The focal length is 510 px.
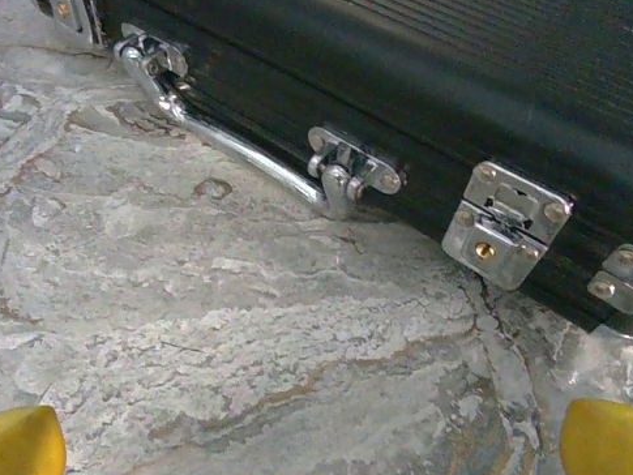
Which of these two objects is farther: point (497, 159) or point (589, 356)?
point (589, 356)

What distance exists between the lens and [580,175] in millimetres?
132

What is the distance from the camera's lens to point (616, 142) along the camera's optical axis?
130 millimetres

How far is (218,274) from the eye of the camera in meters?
0.178

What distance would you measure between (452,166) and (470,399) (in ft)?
0.235

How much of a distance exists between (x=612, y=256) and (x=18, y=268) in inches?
7.33

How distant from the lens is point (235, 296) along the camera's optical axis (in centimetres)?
17.3

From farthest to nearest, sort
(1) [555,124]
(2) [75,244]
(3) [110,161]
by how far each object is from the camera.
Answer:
(3) [110,161] > (2) [75,244] > (1) [555,124]

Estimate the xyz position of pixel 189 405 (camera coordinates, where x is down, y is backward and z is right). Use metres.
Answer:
(0.050, -0.150, -0.037)

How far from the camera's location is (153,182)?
7.90 inches

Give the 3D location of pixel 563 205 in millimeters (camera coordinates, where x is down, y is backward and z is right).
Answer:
(-8, -134, 64)

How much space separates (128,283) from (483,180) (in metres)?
0.119

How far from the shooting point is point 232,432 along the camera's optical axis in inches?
5.76

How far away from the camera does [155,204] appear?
0.194m

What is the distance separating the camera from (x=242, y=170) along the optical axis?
0.208m

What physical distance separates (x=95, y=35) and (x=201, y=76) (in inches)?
2.38

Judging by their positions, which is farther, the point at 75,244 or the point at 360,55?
the point at 75,244

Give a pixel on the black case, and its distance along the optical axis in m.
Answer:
[410,39], 0.149 m
